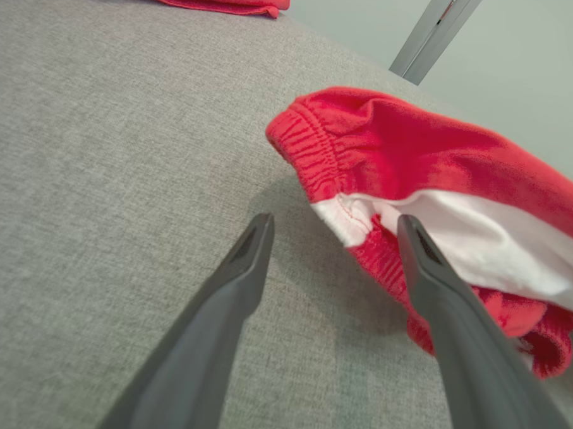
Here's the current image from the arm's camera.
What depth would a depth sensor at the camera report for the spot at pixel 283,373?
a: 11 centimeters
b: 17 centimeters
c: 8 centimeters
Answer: a
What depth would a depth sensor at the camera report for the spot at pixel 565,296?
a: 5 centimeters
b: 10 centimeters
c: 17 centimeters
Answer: b
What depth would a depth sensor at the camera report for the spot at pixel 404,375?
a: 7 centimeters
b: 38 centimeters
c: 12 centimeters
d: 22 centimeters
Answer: c
